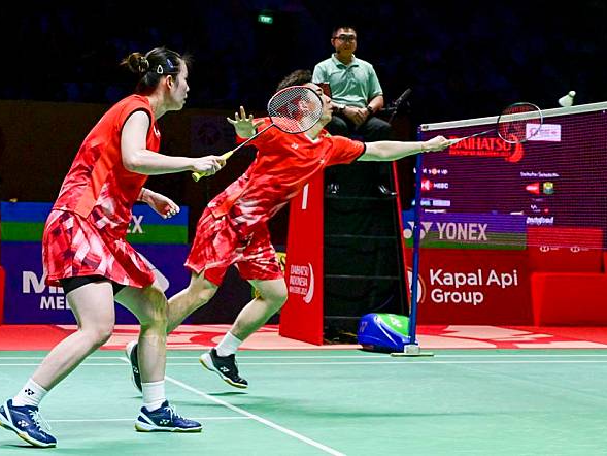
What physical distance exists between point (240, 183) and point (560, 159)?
229 inches

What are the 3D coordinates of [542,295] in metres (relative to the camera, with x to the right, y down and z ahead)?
(2.70, 0.76, 12.58)

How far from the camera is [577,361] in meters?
9.13

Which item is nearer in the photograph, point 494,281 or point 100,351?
point 100,351

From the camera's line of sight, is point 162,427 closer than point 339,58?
Yes

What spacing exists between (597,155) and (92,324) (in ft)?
26.4

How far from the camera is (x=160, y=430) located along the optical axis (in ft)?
17.4

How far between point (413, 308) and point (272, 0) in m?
9.10

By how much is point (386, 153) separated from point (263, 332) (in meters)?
4.93

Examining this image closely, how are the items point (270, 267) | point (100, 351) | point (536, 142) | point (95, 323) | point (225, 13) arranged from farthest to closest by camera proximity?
1. point (225, 13)
2. point (536, 142)
3. point (100, 351)
4. point (270, 267)
5. point (95, 323)

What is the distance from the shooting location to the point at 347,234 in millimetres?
10455

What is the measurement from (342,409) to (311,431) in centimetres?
84

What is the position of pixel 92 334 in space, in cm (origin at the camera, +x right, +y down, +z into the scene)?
(-92, 46, 483)

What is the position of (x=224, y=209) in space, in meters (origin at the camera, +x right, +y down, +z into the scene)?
(-0.51, -0.11, 7.09)

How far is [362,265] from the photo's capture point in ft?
34.4

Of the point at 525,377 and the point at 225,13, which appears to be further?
the point at 225,13

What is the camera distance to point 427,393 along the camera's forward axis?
6956 mm

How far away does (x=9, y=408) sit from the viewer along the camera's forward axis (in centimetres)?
483

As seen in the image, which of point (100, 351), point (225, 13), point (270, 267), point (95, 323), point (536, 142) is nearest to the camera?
point (95, 323)

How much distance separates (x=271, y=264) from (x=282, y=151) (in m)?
0.78

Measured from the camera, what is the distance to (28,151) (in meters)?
14.6

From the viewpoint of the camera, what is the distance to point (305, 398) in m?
6.67

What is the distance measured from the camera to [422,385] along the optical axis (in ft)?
24.2
